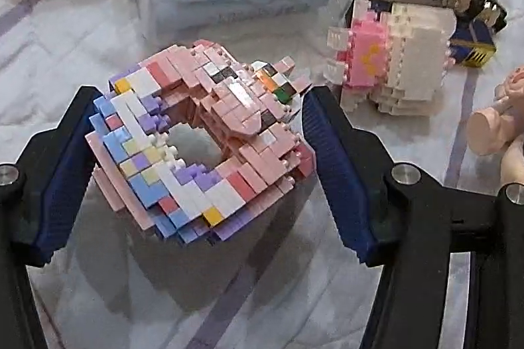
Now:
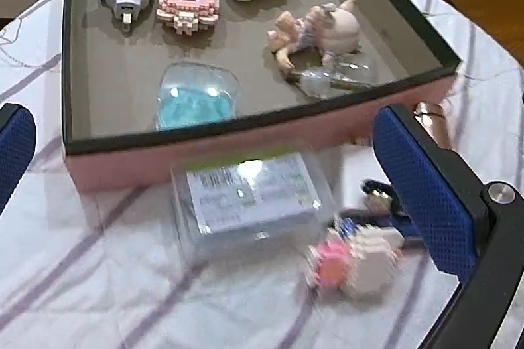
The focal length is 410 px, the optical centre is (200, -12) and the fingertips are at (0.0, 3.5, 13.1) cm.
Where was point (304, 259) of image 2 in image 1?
[320, 53]
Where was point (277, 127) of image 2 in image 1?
out of view
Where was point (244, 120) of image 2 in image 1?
out of view
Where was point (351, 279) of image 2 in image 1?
[393, 75]
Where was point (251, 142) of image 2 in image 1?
out of view
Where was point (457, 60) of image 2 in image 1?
out of view
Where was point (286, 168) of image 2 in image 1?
out of view
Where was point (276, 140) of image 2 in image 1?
out of view
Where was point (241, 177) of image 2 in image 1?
out of view
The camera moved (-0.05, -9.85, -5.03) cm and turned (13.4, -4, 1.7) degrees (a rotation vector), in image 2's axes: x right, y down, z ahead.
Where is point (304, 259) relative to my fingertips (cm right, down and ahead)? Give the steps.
In image 1: (320, 53)
Lens distortion: too large to triangulate
Depth by eye ≈ 19.9 cm
Right of the camera ≈ 6.2 cm
Down from the camera ≈ 16.1 cm
From the fingertips = (right, down, depth) - fingertips = (6.2, 16.1, 19.9) - (0.0, 3.5, 13.1) = (6.2, 12.6, 6.8) cm
Between the fingers? no
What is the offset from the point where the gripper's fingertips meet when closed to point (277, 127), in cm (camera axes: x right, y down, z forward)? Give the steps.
In image 1: out of view, so can't triangulate
Depth by eye ≈ 23.0 cm
Right of the camera ≈ 4.6 cm
Down from the camera ≈ 8.2 cm
From the fingertips = (right, down, depth) - fingertips = (4.6, 8.2, 23.0) - (0.0, 3.5, 13.1) = (4.6, 4.7, 9.9) cm
Between the fingers? no
